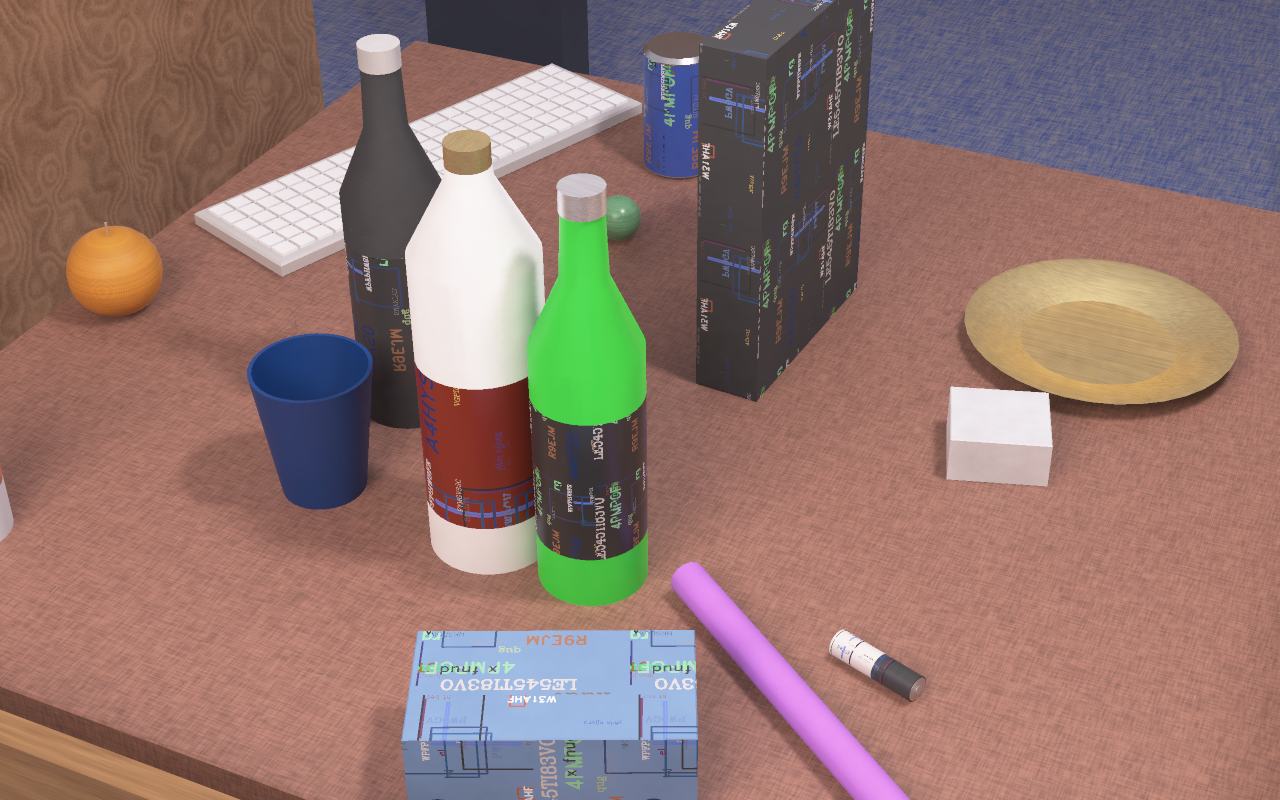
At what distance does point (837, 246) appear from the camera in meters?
1.570

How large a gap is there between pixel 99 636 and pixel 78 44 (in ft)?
2.308

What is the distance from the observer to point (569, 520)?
1271 millimetres

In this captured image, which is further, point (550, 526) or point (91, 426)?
point (91, 426)

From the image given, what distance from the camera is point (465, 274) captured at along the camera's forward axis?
1205 mm

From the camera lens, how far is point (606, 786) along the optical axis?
1140mm

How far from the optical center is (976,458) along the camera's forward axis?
1.407 meters

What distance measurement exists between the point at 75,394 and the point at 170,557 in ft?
0.761

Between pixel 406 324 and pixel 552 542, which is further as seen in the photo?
pixel 406 324

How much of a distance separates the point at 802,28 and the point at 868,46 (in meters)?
0.141

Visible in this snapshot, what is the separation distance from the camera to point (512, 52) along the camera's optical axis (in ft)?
11.401

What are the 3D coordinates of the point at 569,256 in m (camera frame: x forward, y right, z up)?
(1.183, -0.043, 0.087)

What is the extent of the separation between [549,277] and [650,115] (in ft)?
0.692

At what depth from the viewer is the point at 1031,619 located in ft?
4.250

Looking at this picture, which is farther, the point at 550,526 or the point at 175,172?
the point at 175,172

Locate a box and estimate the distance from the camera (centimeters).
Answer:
[778, 183], 142.1 centimeters

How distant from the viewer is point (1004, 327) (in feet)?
5.161

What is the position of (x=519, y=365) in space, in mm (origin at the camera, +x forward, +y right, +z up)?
(1252, -78, 22)
